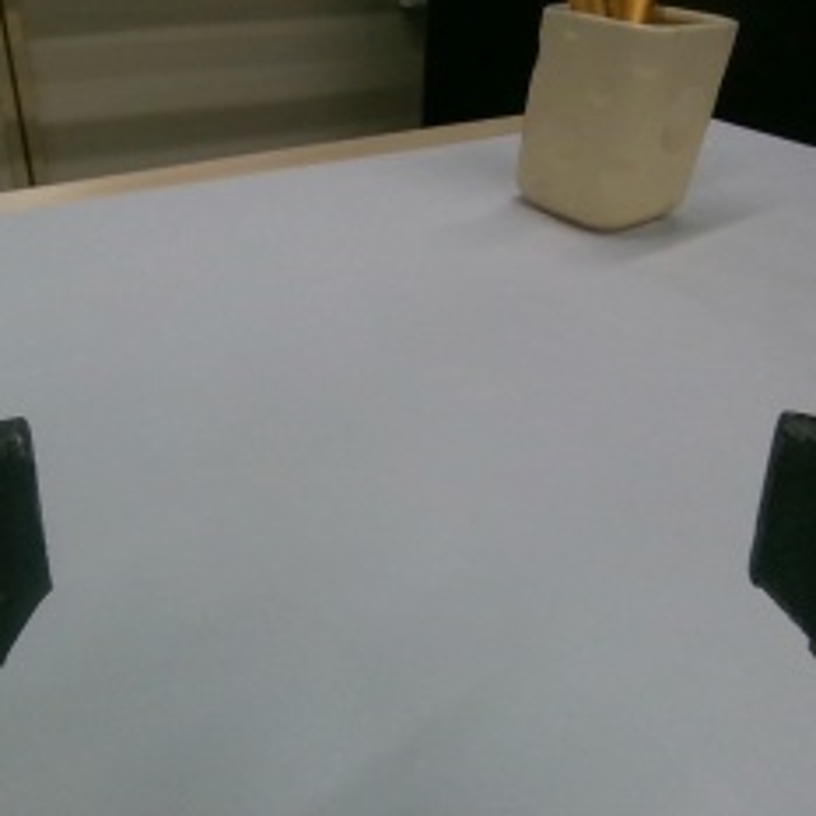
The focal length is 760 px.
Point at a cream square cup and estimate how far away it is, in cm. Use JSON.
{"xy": [625, 89], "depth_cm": 38.4}
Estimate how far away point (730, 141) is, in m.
0.606
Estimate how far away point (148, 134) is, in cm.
154.5
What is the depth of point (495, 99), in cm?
129.7
